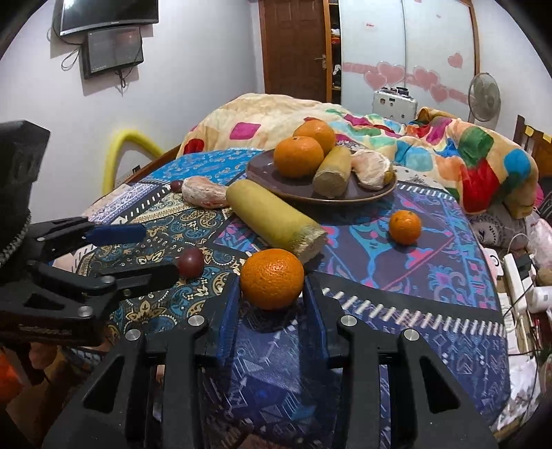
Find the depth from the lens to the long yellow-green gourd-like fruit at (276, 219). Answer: Estimated at 6.3 in.
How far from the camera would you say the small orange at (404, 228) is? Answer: It's roughly 6.2 in from the lens.
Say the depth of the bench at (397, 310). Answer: 4.7 in.
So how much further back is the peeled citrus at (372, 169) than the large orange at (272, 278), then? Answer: It's 5.0 in farther away.
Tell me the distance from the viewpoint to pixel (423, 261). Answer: Close to 5.9 in.
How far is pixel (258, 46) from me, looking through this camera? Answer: Close to 78.5 in.
